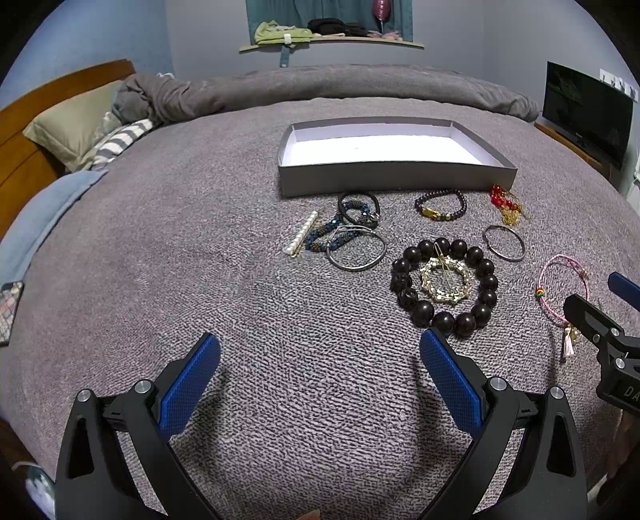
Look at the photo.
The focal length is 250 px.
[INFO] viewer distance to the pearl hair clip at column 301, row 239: 208 mm
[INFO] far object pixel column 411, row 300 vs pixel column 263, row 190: pixel column 263, row 190
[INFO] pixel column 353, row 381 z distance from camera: 119 mm
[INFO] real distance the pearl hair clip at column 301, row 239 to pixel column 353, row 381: 126 mm
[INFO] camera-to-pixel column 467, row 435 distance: 87 mm
